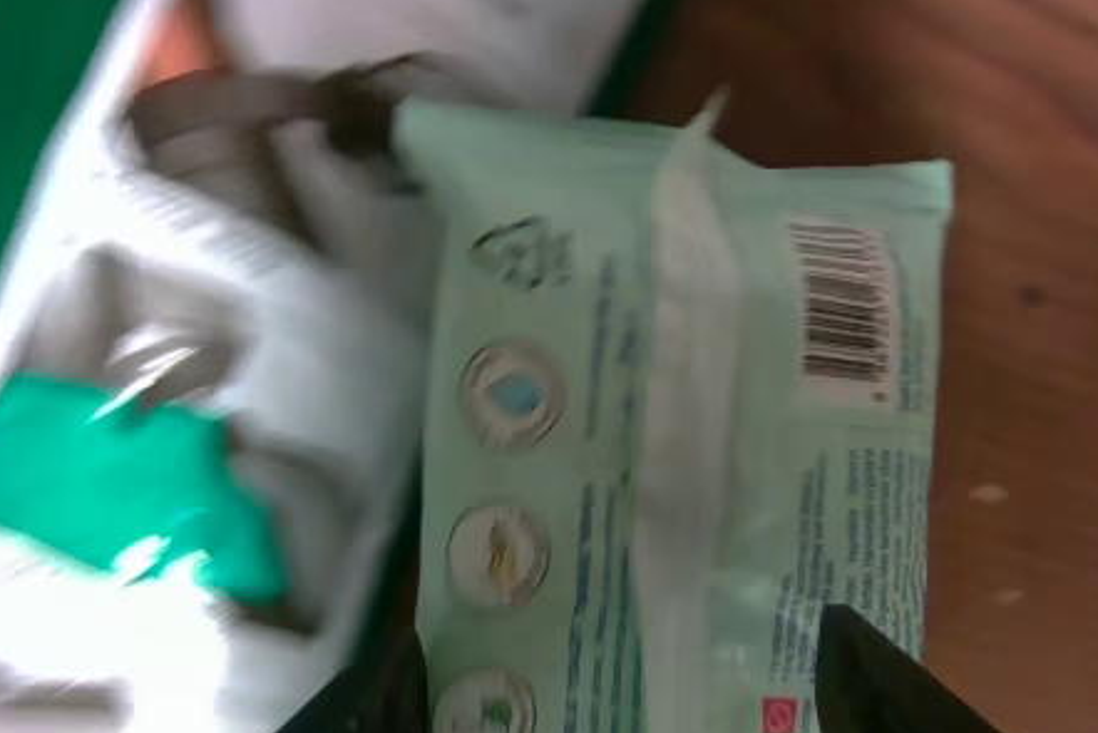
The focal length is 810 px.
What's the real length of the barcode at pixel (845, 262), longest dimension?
About 24 mm.

